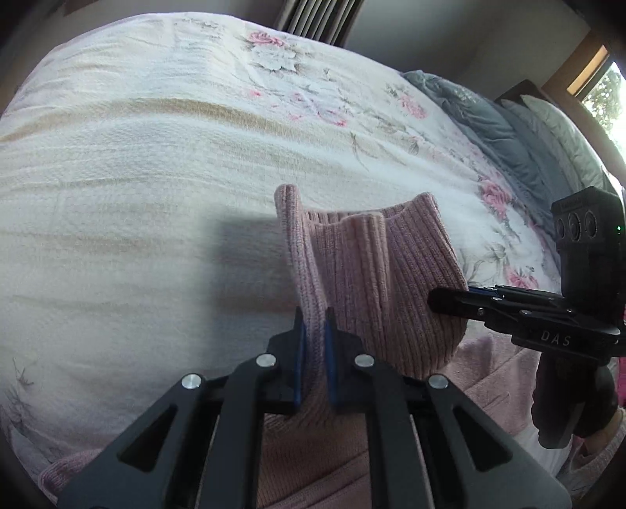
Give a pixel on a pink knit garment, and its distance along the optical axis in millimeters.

[376, 274], 129 millimeters

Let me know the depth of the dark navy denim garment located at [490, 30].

not in frame

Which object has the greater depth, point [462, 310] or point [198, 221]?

point [198, 221]

